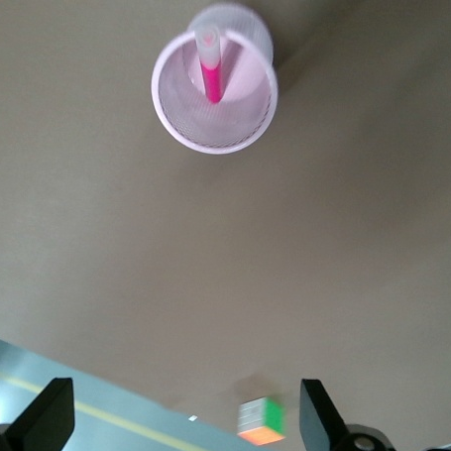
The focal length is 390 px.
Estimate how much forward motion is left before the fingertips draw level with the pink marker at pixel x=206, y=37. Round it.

3 inches.

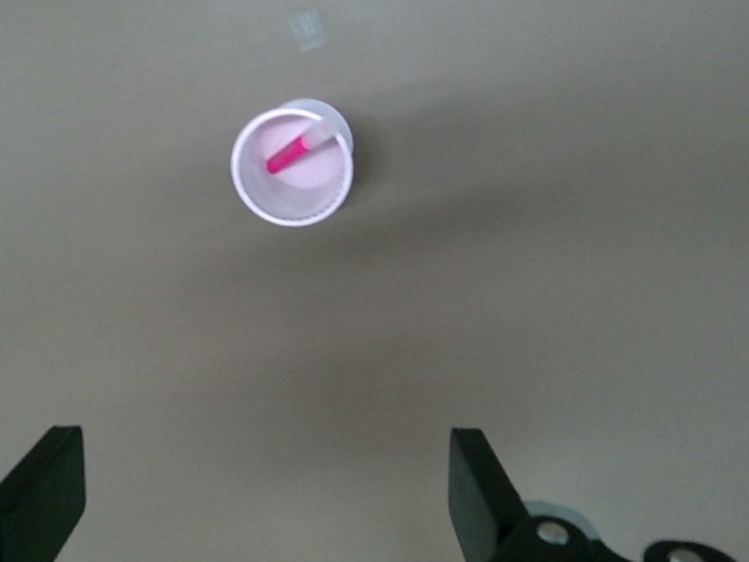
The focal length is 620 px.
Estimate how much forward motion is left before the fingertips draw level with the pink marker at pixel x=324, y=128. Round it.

11 inches.

